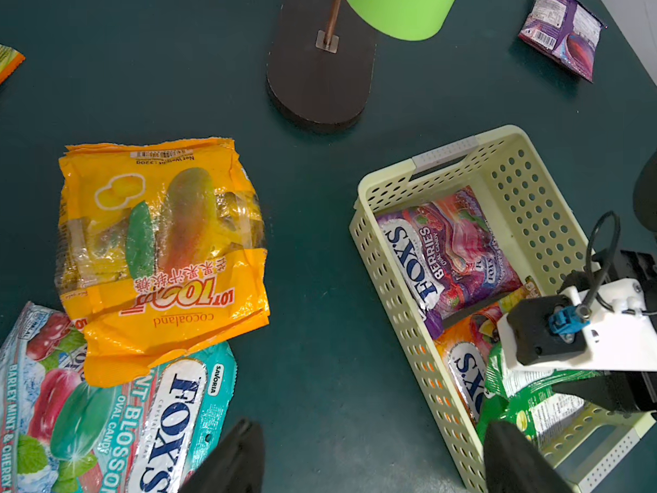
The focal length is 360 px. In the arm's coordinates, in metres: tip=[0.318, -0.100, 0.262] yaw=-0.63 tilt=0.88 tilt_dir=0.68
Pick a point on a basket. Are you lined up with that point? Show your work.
Basket: pixel (494, 161)
Going straight down, the gripper lands at: (292, 403)
Gap right in the image ~ 0.208 m
Gap up in the image ~ 0.239 m
Image right, in the arm's axes = (cos(yaw), sin(yaw)) = (cos(-0.63), sin(-0.63)) = (0.808, -0.589)
Image up, in the arm's axes = (-sin(yaw), cos(yaw)) = (0.589, 0.808)
Move = gap right * image right + gap up * image up = 0.208 * (0.808, -0.589) + 0.239 * (0.589, 0.808) = (0.309, 0.071) m
Target = tip + move = (0.318, -0.100) + (0.309, 0.071) = (0.627, -0.029) m
Length of the move = sqrt(0.309**2 + 0.071**2) = 0.317 m
Lined up (within 0.02 m)? 0.317 >= 0.02, so no
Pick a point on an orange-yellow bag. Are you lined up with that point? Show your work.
Orange-yellow bag: pixel (159, 254)
Going straight down, the gripper lands at: (292, 403)
Gap right in the image ~ -0.113 m
Gap up in the image ~ 0.103 m
Image right, in the arm's axes = (cos(yaw), sin(yaw)) = (cos(-0.63), sin(-0.63)) = (0.808, -0.589)
Image up, in the arm's axes = (-sin(yaw), cos(yaw)) = (0.589, 0.808)
Move = gap right * image right + gap up * image up = -0.113 * (0.808, -0.589) + 0.103 * (0.589, 0.808) = (-0.031, 0.150) m
Target = tip + move = (0.318, -0.100) + (-0.031, 0.150) = (0.287, 0.050) m
Length of the move = sqrt((-0.031)**2 + 0.150**2) = 0.153 m
Lined up (within 0.02 m)? 0.153 >= 0.02, so no
